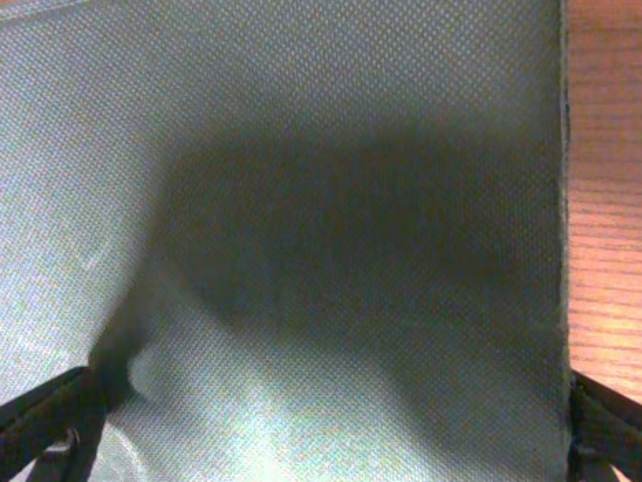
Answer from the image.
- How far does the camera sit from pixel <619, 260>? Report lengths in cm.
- Approximately 14.7 centimeters.
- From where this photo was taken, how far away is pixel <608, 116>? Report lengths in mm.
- Estimated at 139 millimeters.
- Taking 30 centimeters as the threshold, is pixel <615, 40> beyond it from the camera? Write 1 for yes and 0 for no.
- 0
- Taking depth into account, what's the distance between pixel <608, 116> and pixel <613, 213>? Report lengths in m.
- Around 0.031 meters.
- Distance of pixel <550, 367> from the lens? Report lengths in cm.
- Looks like 9.8 centimeters.
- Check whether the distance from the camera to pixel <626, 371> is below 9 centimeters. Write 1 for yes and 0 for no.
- 0
